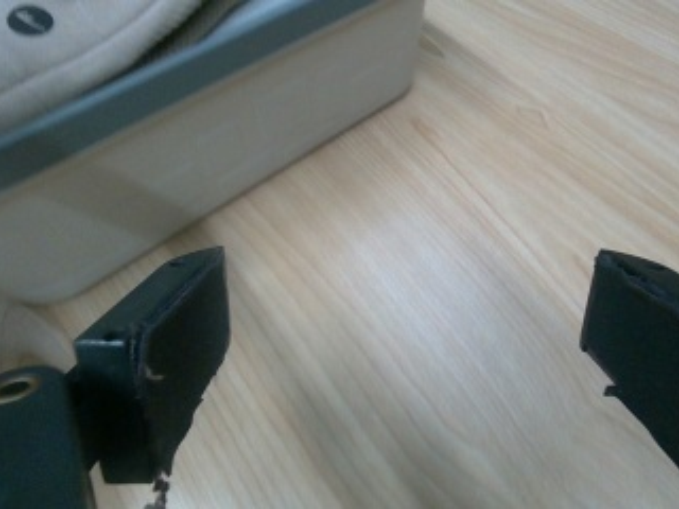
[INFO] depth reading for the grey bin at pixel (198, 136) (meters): 0.192
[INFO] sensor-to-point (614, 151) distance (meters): 0.243
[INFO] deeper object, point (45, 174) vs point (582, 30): point (582, 30)
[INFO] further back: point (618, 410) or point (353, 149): point (353, 149)
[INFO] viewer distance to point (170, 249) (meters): 0.226
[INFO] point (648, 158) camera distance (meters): 0.239
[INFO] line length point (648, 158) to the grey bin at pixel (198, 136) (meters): 0.229
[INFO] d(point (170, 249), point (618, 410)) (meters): 0.207
